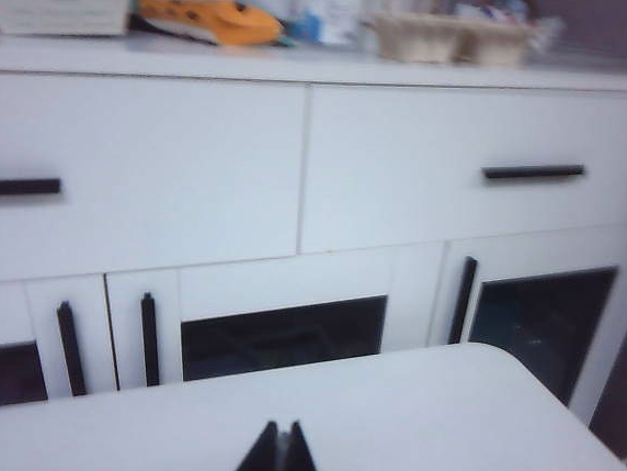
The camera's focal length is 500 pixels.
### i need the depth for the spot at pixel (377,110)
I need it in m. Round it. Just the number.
0.53

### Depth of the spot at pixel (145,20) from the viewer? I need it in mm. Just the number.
591

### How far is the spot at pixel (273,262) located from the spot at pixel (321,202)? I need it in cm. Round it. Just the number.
9

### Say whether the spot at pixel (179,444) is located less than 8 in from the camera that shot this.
no

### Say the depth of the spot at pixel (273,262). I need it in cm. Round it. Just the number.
57

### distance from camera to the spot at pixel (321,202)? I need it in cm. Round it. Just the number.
55

